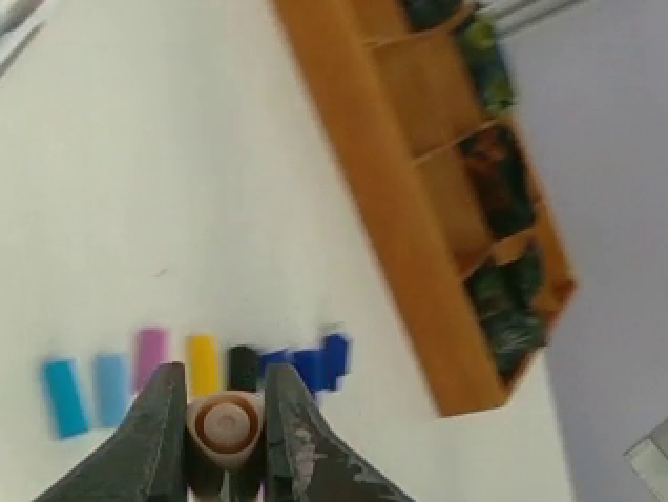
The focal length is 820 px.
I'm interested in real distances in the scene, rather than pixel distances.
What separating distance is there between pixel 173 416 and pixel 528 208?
1.885 feet

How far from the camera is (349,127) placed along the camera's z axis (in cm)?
54.8

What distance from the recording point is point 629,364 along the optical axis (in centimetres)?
82.4

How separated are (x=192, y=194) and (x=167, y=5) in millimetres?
112

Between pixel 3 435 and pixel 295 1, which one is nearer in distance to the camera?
pixel 3 435

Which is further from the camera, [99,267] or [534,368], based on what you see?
[534,368]

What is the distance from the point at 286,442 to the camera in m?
0.103

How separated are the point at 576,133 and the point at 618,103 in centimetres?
4.9

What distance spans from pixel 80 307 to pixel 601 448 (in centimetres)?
63.3

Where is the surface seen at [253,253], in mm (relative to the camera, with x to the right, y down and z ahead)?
(-45, 1, 452)

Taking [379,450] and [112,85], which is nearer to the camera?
[112,85]

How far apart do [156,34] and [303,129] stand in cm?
13.3

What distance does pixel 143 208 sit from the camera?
15.22 inches

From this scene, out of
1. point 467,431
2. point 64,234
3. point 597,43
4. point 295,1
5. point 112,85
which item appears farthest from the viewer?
point 597,43

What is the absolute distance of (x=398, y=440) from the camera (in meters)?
0.527

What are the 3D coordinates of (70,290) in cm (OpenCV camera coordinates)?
(-11.1, 1.7, 33.3)

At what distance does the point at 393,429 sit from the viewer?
52.6 cm

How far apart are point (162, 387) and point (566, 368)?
781 mm

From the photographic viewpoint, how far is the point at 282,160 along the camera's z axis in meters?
0.506

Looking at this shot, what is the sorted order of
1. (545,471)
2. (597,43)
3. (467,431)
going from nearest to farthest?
(467,431) < (545,471) < (597,43)

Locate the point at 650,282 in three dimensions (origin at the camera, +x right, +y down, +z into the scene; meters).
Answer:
(0.302, 0.031, 0.828)

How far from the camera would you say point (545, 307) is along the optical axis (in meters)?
0.706

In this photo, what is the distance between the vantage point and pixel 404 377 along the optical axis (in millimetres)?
558
